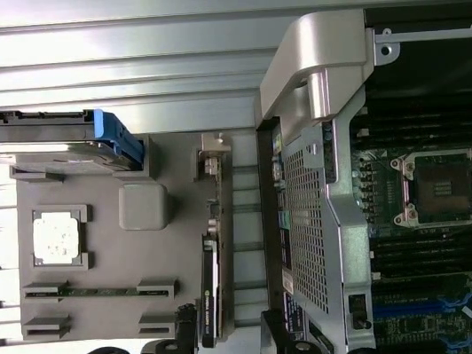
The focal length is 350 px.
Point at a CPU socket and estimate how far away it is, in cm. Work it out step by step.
Location: (443, 181)
Endpoints: (438, 151), (443, 226)
Size in pixels = √((443 - 438)² + (226 - 151)²) = 75 px
Real size ≈ 7.4 cm
Depth = focal length × real size / size in pixels = 350 × 7.4 / 75 = 34.5 cm
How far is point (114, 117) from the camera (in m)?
0.205
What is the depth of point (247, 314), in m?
0.364
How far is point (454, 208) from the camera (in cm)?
34.3
